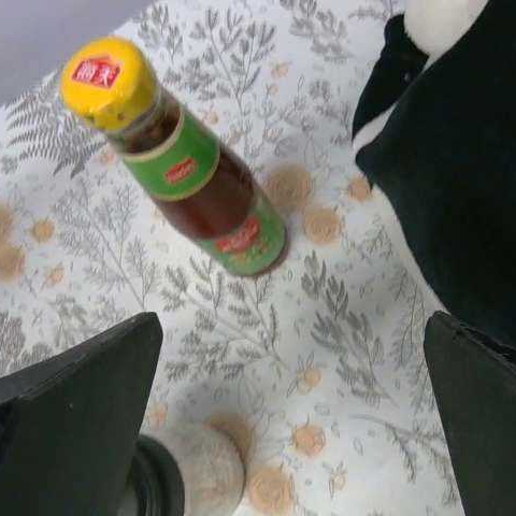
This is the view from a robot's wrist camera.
Query: Current distance from fingertips to the cap at (x=109, y=83) in millimeters?
Result: 101 millimeters
Query: How far does the slim sauce bottle at (x=198, y=182) sit from the gripper fingertips in millimeters?
Result: 91 millimeters
